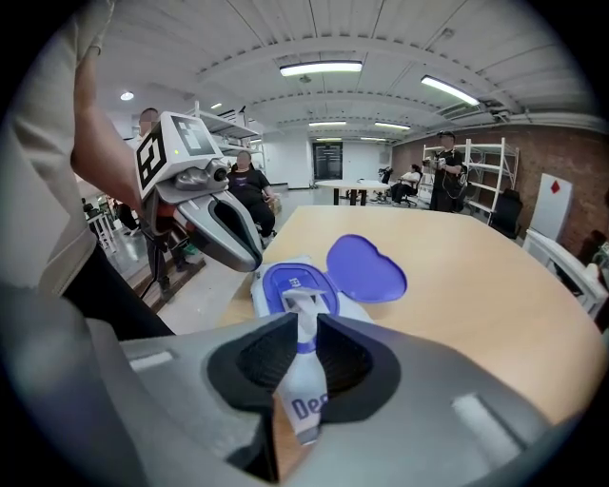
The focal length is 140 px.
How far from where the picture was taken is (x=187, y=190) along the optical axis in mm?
125

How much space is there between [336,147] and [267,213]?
5.532 metres

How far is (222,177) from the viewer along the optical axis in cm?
16.0

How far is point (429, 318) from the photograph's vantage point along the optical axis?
15.8 cm

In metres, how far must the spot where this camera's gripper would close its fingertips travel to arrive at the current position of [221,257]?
0.101

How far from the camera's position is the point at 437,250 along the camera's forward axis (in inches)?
12.09

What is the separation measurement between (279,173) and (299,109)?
2.764m

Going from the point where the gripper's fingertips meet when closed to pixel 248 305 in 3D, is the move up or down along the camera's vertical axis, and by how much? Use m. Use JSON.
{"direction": "down", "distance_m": 0.051}

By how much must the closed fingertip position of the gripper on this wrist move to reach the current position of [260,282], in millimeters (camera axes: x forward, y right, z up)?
(97, -61, -5)

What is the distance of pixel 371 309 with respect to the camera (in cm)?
19.1

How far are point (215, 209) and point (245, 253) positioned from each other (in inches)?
2.83

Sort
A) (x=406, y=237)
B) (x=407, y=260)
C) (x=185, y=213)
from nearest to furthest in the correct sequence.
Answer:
(x=185, y=213)
(x=407, y=260)
(x=406, y=237)

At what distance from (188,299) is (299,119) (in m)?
6.448

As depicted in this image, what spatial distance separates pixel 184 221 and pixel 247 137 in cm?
425.1

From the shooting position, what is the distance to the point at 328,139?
5408 mm

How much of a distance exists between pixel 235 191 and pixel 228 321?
2017 mm

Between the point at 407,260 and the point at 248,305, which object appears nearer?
the point at 248,305

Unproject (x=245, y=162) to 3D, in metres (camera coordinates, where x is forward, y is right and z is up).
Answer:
(1.807, -0.873, 1.164)

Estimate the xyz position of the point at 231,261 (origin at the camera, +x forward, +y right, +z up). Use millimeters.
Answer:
(148, -82, -20)

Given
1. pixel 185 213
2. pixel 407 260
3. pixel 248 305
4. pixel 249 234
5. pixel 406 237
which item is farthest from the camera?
pixel 406 237

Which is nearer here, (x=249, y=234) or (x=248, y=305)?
(x=249, y=234)

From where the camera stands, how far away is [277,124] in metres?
4.807

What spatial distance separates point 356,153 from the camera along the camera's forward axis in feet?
18.185

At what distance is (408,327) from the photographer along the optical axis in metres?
0.155

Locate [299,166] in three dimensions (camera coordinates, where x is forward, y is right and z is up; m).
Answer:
(5.776, -0.283, 3.308)

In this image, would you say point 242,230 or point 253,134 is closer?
point 242,230

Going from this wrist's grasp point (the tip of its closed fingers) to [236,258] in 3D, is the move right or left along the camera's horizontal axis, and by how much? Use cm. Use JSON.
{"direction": "left", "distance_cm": 6.8}
